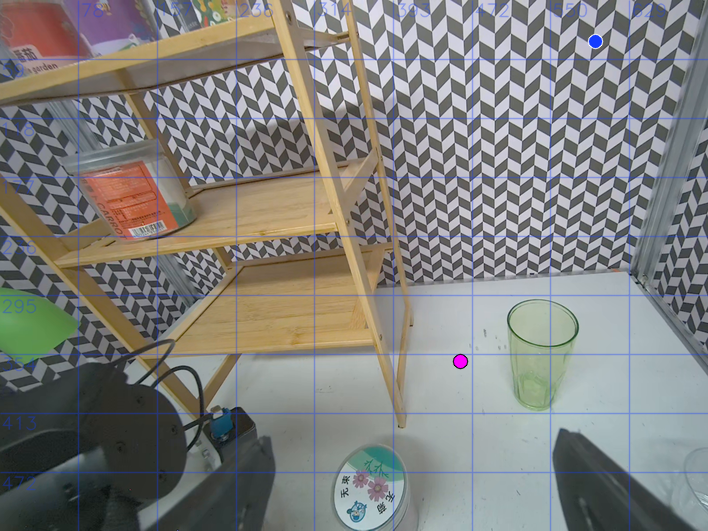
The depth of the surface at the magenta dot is 48.9 cm.
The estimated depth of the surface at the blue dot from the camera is 43.0 cm.
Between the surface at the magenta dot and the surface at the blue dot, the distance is 52.5 cm.
